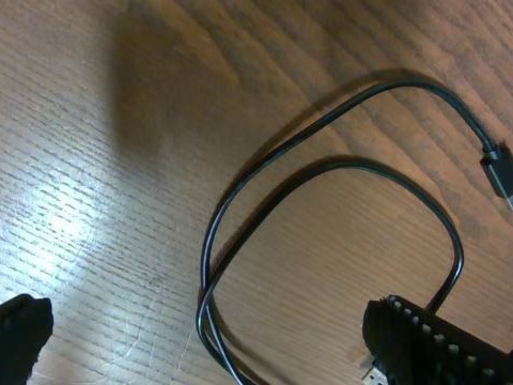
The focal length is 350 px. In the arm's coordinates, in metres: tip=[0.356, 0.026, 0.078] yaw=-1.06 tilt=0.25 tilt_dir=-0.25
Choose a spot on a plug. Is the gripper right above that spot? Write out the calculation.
Plug: pixel (498, 162)
Where the gripper would land: (178, 211)
Gap right in the picture ≈ 0.181 m
Gap up in the picture ≈ 0.022 m
Picture right, in the arm's axes = (cos(yaw), sin(yaw)) = (cos(-1.06), sin(-1.06)) = (0.489, -0.872)
Picture up, in the arm's axes = (-sin(yaw), cos(yaw)) = (0.872, 0.489)
Move = gap right * picture right + gap up * picture up = 0.181 * (0.489, -0.872) + 0.022 * (0.872, 0.489) = (0.108, -0.147) m
Goal = tip + move = (0.356, 0.026) + (0.108, -0.147) = (0.464, -0.121) m
Distance to move = sqrt(0.108^2 + (-0.147)^2) = 0.182 m
Lined up (within 0.02 m)? 0.182 >= 0.02, so no
